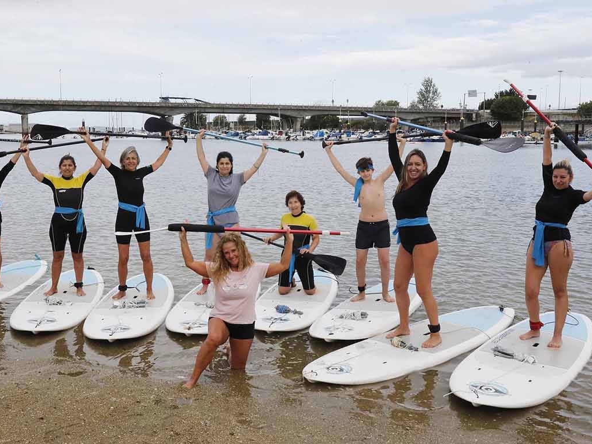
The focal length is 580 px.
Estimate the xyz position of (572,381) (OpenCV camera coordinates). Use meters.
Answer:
(2.68, 1.56, 5.83)

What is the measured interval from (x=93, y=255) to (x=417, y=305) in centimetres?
668

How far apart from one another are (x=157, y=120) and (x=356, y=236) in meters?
3.45

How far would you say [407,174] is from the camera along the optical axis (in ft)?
18.9

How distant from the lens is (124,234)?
6.17 meters

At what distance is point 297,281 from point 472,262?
416cm

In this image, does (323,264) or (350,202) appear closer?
(323,264)

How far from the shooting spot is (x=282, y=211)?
1821 cm

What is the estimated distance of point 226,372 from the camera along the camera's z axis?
571 centimetres

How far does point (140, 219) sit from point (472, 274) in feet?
19.3

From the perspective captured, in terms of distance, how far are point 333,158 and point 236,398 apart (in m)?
3.70

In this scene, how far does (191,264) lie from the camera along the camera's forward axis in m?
5.22

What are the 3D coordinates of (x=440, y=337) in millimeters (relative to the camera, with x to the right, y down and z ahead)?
(1540, 1230, 6309)

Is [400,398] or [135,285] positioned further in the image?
[135,285]

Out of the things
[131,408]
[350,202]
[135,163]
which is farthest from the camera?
[350,202]

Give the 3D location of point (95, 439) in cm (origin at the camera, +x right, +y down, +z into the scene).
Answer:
(-151, 164, 432)

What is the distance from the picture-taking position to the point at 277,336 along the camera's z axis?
6854 millimetres

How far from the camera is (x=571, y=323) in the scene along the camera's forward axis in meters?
6.74

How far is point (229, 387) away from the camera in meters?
5.38

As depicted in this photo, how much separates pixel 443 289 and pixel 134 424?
5.92m

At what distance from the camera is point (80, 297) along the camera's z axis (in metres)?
7.61

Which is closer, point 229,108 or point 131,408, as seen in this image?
point 131,408

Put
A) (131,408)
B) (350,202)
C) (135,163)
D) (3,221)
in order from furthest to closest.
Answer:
1. (350,202)
2. (3,221)
3. (135,163)
4. (131,408)
